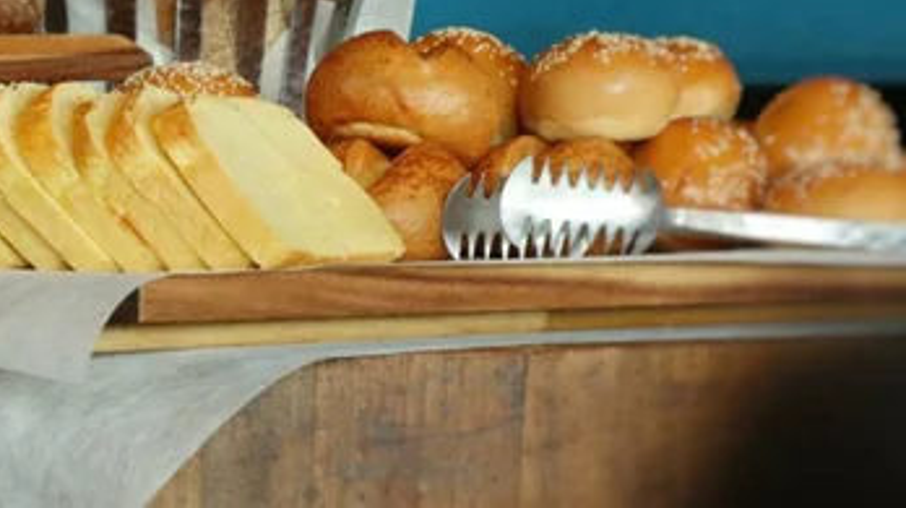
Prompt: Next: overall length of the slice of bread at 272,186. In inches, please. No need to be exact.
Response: About 5 inches.

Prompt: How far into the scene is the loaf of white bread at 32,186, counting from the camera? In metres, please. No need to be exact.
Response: Roughly 1.37 metres from the viewpoint.

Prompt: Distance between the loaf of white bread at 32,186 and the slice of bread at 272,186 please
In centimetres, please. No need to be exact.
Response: 10 centimetres or so.

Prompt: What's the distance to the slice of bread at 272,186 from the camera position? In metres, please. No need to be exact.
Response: 1.38 metres, roughly.

